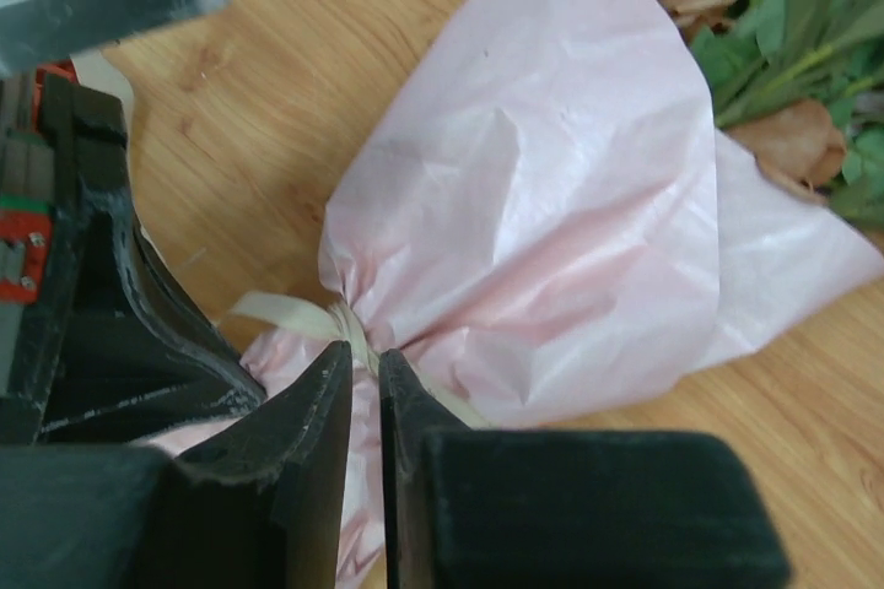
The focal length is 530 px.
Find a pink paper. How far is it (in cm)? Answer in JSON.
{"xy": [537, 258], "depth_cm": 17.8}
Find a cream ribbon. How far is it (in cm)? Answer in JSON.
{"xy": [330, 324], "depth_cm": 18.8}
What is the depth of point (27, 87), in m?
0.113
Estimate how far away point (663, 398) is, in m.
0.240
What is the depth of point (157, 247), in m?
0.239
